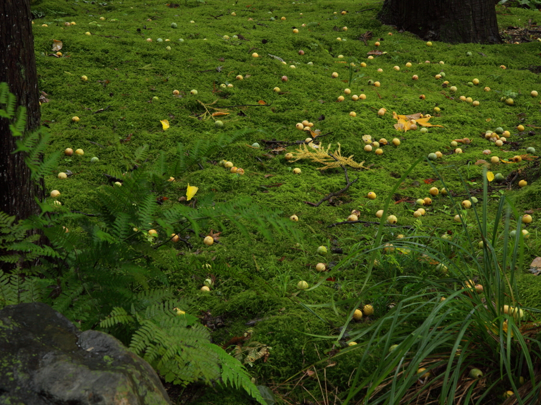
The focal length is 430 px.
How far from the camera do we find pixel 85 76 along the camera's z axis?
5519 millimetres

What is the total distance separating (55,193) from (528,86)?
620cm

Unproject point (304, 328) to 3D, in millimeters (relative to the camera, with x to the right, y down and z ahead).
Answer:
(190, 710, 2447)

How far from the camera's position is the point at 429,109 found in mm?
5668

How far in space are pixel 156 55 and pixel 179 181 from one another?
117 inches

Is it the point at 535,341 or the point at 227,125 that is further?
the point at 227,125

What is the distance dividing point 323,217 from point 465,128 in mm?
2627

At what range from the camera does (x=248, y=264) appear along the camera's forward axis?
3.09 metres

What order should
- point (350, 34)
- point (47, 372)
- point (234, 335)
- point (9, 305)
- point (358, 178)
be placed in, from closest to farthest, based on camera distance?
point (47, 372) < point (9, 305) < point (234, 335) < point (358, 178) < point (350, 34)

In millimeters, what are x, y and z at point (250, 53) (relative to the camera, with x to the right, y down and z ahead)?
(-299, -2278, 6616)

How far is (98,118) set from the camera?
16.0 feet

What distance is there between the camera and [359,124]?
16.8ft

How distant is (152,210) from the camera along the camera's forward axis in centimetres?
192

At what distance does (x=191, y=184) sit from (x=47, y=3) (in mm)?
6324

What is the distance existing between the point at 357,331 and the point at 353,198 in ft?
6.68

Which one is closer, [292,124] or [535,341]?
[535,341]

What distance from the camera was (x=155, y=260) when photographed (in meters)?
1.96

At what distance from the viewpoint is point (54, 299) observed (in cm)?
199

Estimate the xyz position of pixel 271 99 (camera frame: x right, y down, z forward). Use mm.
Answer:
(14, -1337, 5631)

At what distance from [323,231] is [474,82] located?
424cm

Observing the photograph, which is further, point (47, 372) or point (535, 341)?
point (535, 341)

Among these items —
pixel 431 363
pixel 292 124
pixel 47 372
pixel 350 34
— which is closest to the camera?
pixel 47 372

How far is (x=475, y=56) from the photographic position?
23.2 feet
